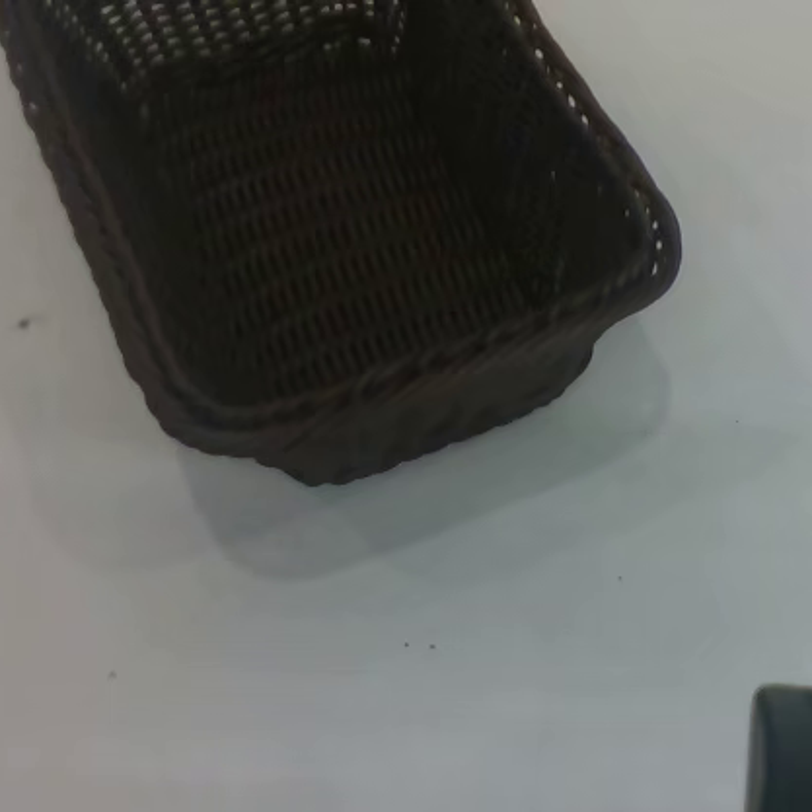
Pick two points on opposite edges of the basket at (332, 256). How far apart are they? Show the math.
Physical span: about 19.5 cm
Opposite edges: (92, 275), (581, 77)
Span in pixels = sqrt((581 - 92)^2 + (275 - 77)^2) = 528 px
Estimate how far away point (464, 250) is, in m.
0.54
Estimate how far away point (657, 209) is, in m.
0.43
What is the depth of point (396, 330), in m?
0.51
